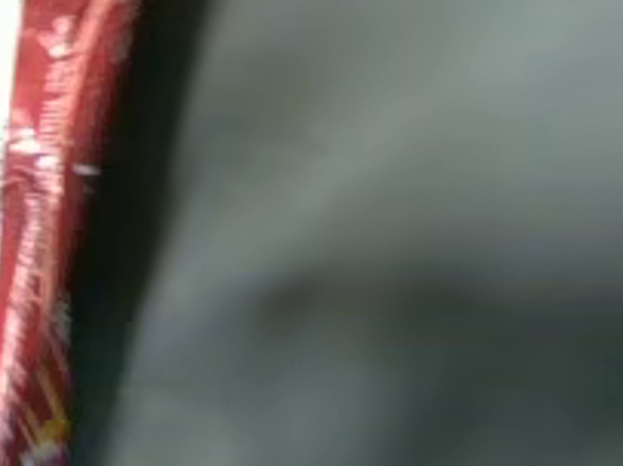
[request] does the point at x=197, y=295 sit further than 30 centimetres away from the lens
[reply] Nope.
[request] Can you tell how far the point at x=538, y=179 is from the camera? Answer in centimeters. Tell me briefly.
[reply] Roughly 14.7 centimetres from the viewpoint.
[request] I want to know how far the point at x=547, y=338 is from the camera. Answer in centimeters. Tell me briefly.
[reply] Close to 15.1 centimetres.
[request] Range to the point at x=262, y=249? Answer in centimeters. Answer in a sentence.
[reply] I'd say 15.4 centimetres.
